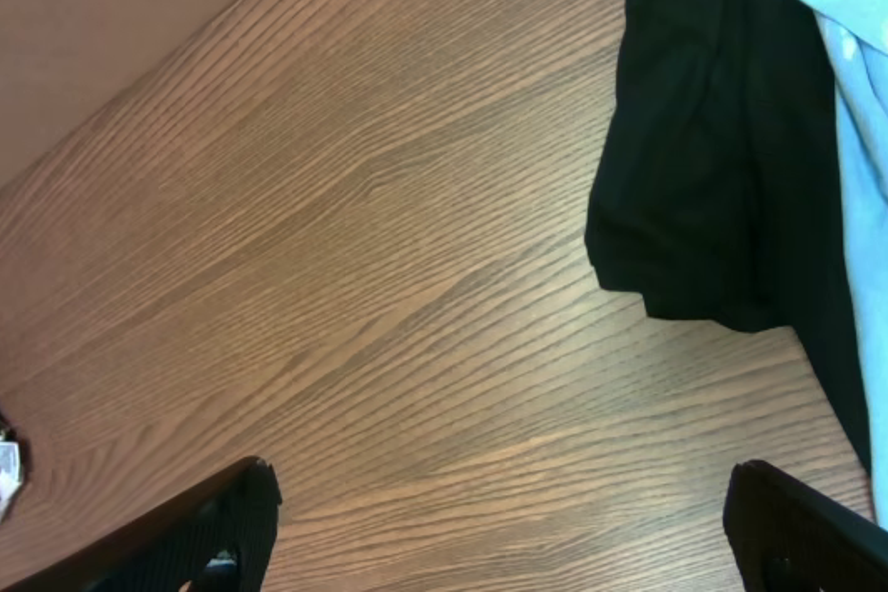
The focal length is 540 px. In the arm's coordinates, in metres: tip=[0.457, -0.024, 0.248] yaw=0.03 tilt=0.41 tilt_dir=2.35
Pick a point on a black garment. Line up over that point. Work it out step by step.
Black garment: at (715, 219)
Where the gripper would land: (617, 294)
Offset right in the picture ≈ 0.052 m
Offset up in the picture ≈ 0.046 m
Picture right, in the arm's axes = (cos(yaw), sin(yaw)) = (cos(0.03), sin(0.03)) = (1.000, 0.030)
Picture up, in the arm's axes = (-sin(yaw), cos(yaw)) = (-0.030, 1.000)
Move = offset right × picture right + offset up × picture up = 0.052 × (1.000, 0.030) + 0.046 × (-0.030, 1.000) = (0.051, 0.048) m
Target = tip + move = (0.457, -0.024) + (0.051, 0.048) = (0.508, 0.024) m
Length of the move = √(0.051² + 0.048²) = 0.070 m
Lined up before moving (within 0.02 m)? 0.070 ≥ 0.02, so no
